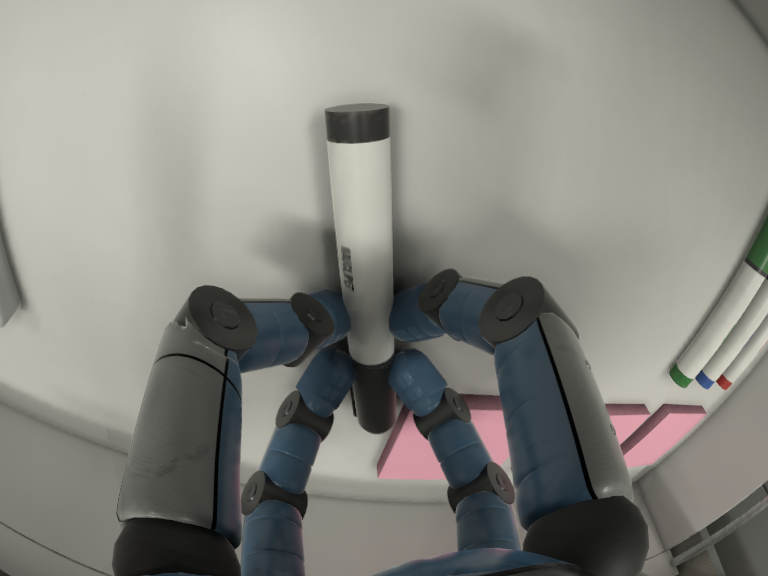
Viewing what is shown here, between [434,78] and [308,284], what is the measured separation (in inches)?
3.22

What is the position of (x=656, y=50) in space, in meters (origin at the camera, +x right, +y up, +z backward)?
(0.095, 0.083, -0.085)

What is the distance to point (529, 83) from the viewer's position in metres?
0.10

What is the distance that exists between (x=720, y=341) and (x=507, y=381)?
19.6cm

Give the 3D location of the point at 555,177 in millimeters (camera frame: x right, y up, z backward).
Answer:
(59, 38, -113)

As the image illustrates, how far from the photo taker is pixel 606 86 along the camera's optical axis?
94mm

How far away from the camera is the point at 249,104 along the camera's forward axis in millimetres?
94

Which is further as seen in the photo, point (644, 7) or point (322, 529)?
point (322, 529)

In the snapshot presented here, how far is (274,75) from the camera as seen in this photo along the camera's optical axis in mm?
90

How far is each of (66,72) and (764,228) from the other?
0.32 meters

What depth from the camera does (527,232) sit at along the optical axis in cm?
12.5

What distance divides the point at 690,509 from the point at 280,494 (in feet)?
1.27

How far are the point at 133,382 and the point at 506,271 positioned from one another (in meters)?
0.19

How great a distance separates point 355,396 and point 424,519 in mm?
163

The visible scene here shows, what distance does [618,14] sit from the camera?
7.9 centimetres

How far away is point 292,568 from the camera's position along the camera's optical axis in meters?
0.08

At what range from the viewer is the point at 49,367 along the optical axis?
15.3 centimetres

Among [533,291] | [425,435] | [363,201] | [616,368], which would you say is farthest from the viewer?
[616,368]

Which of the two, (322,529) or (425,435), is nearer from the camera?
(425,435)

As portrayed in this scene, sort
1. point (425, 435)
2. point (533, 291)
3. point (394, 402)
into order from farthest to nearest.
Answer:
point (394, 402) > point (425, 435) > point (533, 291)

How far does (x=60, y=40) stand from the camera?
69 millimetres

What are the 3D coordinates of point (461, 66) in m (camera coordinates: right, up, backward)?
(0.022, 0.064, -0.092)
